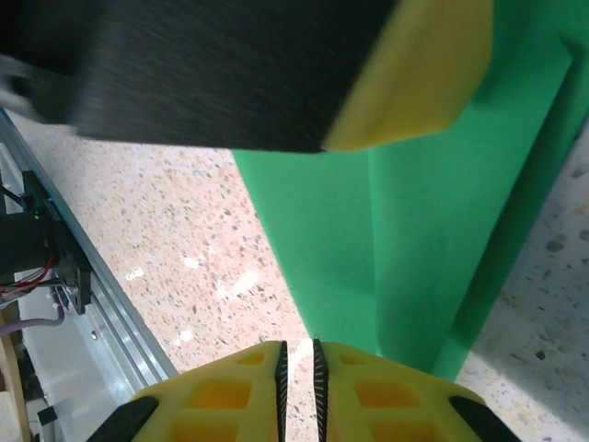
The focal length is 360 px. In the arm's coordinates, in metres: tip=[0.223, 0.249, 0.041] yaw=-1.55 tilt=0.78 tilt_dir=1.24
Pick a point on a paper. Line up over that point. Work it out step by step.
Paper: pixel (414, 231)
Spot straight below the gripper: (373, 313)
Error right in the image ≈ 0.014 m
Error up in the image ≈ 0.030 m
Image right, in the arm's axes = (cos(yaw), sin(yaw)) = (cos(-1.55), sin(-1.55)) = (0.021, -1.000)
Image up, in the arm's axes = (-sin(yaw), cos(yaw)) = (1.000, 0.021)
Move = error right × image right + error up × image up = 0.014 × (0.021, -1.000) + 0.030 × (1.000, 0.021) = (0.030, -0.013) m
Goal = tip + move = (0.223, 0.249) + (0.030, -0.013) = (0.253, 0.236) m
Distance to move = √(0.030² + (-0.013)²) = 0.033 m
Lined up before the move (within 0.02 m)? 0.033 ≥ 0.02, so no
